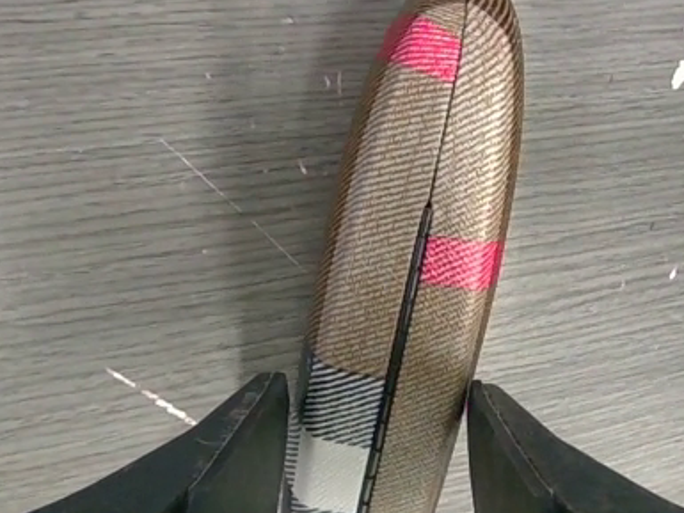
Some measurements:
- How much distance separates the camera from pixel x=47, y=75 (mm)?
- Roughly 164 mm from the viewpoint.
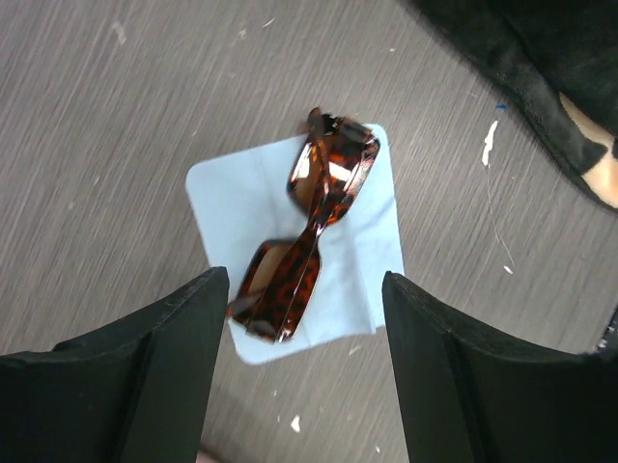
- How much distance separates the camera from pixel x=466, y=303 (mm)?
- Roughly 268 mm from the viewpoint.
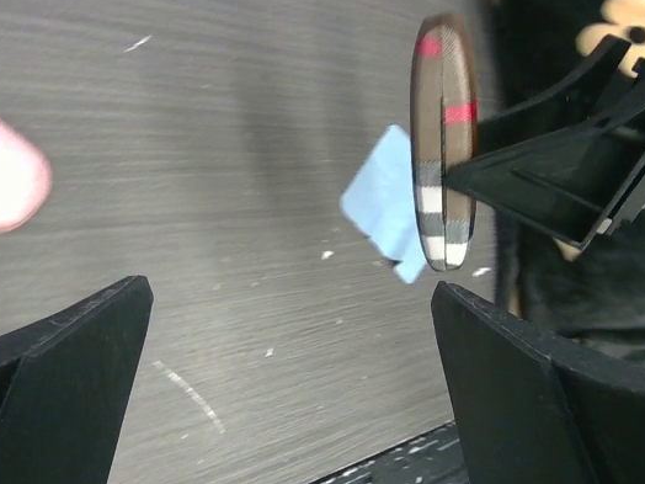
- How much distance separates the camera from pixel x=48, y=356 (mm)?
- Roughly 86 mm from the viewpoint.
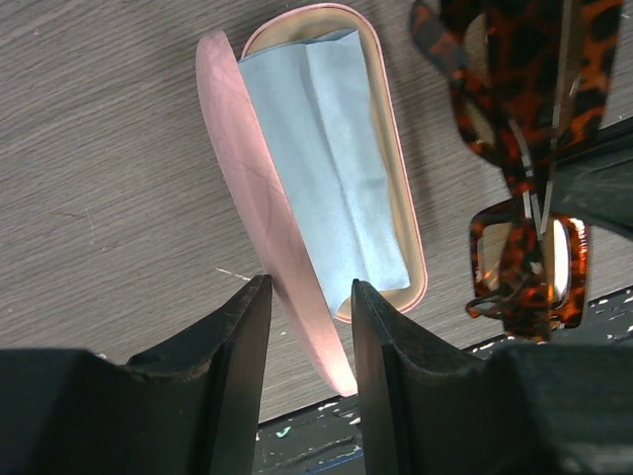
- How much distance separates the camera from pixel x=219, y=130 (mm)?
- Roughly 120 mm from the viewpoint.
